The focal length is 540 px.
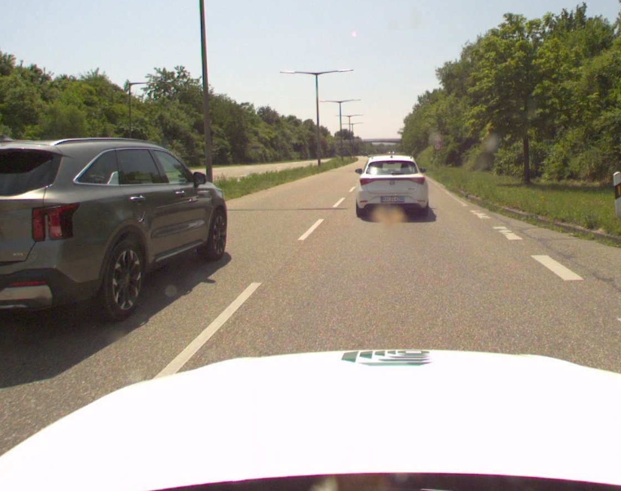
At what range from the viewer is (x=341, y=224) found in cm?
1180

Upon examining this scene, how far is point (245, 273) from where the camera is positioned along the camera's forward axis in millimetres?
7185

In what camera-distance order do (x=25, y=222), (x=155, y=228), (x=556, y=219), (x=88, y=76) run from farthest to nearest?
1. (x=88, y=76)
2. (x=556, y=219)
3. (x=155, y=228)
4. (x=25, y=222)

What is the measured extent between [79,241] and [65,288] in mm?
356

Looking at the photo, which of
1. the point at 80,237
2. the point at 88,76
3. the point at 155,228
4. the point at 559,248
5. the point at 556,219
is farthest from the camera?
the point at 88,76

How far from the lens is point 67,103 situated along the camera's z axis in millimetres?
48557

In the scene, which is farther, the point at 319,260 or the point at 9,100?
the point at 9,100

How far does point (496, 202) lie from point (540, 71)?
313 inches

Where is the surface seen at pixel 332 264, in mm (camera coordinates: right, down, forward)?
(348, 230, 7609)

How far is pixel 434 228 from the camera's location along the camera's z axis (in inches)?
420

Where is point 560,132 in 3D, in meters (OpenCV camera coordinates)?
(13.06, -5.68, 26.09)

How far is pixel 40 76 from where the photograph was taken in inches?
1931

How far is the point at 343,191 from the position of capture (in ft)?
70.7

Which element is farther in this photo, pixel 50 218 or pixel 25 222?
pixel 50 218

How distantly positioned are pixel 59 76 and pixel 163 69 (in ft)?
76.9

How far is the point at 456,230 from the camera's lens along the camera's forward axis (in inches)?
403

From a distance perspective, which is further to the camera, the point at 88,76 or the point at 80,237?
the point at 88,76

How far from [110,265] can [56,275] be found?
2.44 feet

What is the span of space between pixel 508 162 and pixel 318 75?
77.1 ft

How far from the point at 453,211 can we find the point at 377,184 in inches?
111

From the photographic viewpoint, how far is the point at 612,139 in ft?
65.1

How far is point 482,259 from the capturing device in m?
7.45

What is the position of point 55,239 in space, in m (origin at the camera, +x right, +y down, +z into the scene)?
(-1.82, -0.07, 4.26)
